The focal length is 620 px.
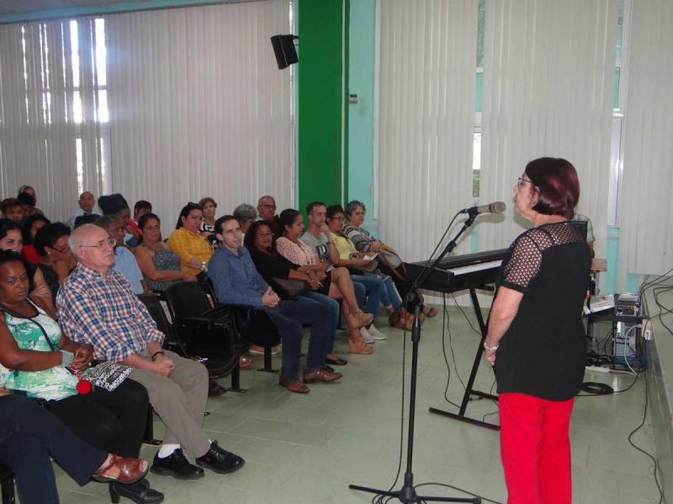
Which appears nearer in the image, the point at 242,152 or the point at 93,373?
the point at 93,373

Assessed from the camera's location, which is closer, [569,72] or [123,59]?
[569,72]

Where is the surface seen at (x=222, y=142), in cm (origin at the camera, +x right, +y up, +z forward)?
(-141, 136, 775)

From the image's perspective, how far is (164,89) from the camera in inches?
311

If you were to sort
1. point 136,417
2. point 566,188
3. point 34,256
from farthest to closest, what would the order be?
point 34,256 → point 136,417 → point 566,188

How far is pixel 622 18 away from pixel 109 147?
624 cm

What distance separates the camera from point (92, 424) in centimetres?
256

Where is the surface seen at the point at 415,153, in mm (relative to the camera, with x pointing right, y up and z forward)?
(877, 1102, 6969)

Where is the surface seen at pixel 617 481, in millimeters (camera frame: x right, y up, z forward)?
(1288, -1056, 2869)

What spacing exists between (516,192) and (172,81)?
666 cm

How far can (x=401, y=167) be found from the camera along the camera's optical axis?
7.04 m

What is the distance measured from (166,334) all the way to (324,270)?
1.73m

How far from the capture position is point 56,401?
8.42ft

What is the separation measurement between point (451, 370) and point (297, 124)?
12.7ft

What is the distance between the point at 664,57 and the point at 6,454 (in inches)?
249

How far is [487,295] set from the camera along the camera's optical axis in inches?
268

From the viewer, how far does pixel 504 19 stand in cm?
648

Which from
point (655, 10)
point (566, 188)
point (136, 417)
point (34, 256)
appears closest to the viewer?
point (566, 188)

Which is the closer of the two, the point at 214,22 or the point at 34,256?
the point at 34,256

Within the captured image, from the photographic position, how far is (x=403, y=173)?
277 inches

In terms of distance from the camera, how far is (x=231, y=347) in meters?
3.64

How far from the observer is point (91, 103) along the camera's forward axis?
824cm

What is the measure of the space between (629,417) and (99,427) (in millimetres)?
2924
